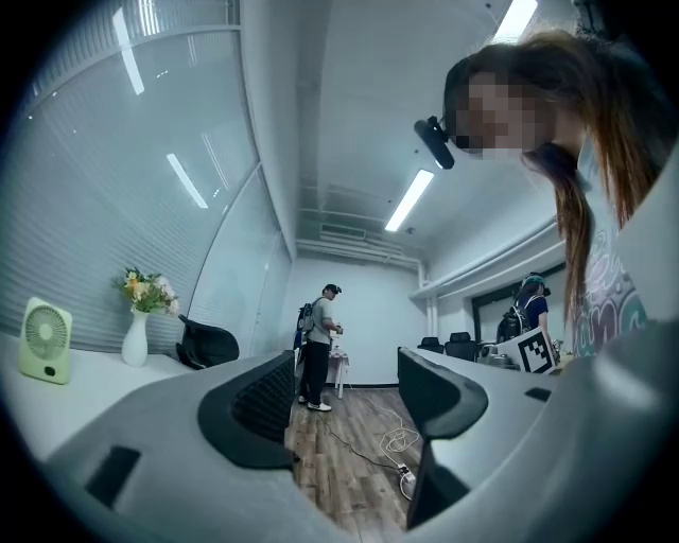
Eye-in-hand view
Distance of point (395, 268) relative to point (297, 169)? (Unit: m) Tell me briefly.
Close to 2.91 metres.
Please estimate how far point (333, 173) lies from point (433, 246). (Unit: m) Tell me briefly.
That's roughly 2.67 metres.
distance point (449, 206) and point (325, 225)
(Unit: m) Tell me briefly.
Straight line: 2.38 metres.
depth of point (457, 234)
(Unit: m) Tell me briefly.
Roughly 2.71 metres.
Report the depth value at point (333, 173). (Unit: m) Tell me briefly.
Its depth is about 2.37 metres.
